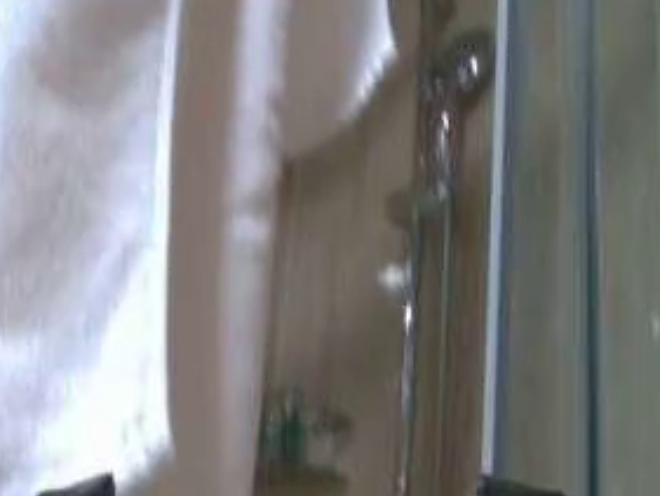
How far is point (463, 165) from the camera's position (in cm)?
114.2

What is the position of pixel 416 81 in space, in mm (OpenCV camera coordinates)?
(139, -205, 1263)

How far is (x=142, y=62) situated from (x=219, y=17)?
48 mm

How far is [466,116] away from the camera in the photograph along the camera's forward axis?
1.160m

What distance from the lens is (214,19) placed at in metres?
0.386

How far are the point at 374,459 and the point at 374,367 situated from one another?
110mm

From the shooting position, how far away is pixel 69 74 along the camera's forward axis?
0.351 m

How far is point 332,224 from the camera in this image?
4.477 ft

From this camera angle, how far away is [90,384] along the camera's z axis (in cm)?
30.6

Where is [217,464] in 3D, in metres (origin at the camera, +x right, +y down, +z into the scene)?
(-0.053, 0.075, 0.353)

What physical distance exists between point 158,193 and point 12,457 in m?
0.104

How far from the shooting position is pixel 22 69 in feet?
1.099

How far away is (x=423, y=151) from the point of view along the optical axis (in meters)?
1.224

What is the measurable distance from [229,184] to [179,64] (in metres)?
0.050

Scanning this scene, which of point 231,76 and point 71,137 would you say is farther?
point 231,76

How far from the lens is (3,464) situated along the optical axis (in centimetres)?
29.5

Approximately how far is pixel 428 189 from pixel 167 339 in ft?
2.955

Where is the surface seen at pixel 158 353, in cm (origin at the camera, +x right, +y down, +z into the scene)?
(-7.0, 3.2, 30.7)
